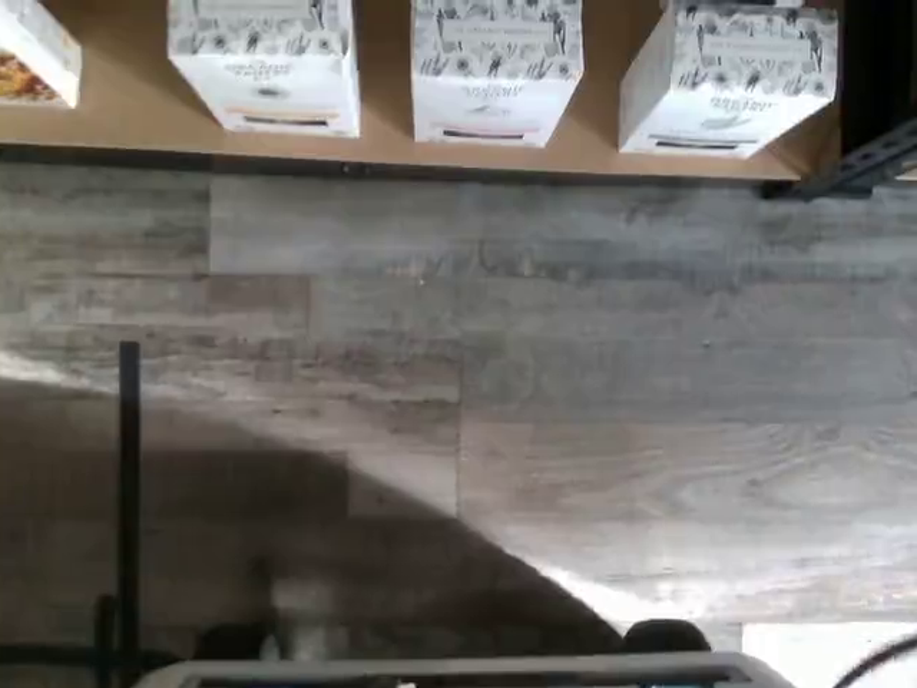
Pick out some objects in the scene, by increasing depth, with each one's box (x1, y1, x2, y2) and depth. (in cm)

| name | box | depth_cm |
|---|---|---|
| white food box | [413, 0, 585, 148] | 61.1 |
| white food box | [619, 0, 838, 159] | 61.6 |
| white food box | [168, 0, 360, 138] | 61.9 |
| white food box | [0, 0, 82, 108] | 68.8 |

